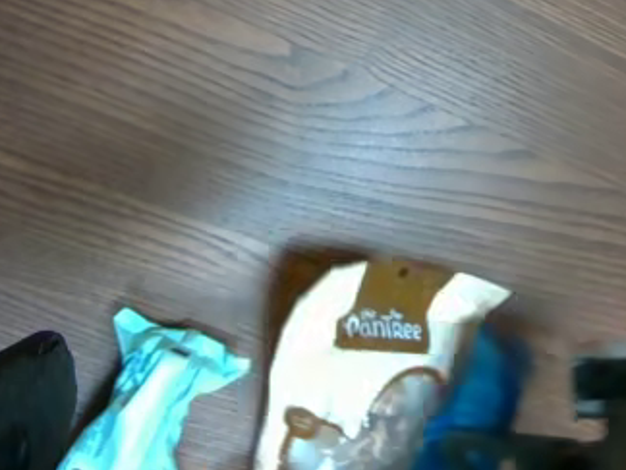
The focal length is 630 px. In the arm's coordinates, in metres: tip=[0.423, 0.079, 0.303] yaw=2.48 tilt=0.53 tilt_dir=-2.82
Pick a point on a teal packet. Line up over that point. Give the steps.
Teal packet: pixel (180, 366)
Where the gripper would land: (239, 190)
Gap right in the image ≈ -0.034 m
Gap up in the image ≈ -0.093 m
Image right, in the arm's axes = (cos(yaw), sin(yaw)) = (cos(2.48), sin(2.48)) = (-0.789, 0.614)
Image up, in the arm's axes = (-sin(yaw), cos(yaw)) = (-0.614, -0.789)
Move = gap right × image right + gap up × image up = -0.034 × (-0.789, 0.614) + (-0.093) × (-0.614, -0.789) = (0.084, 0.053) m
Goal = tip + move = (0.423, 0.079) + (0.084, 0.053) = (0.507, 0.132) m
Length of the move = √(0.084² + 0.053²) = 0.099 m
Lined up before moving (within 0.02 m)? 0.099 ≥ 0.02, so no
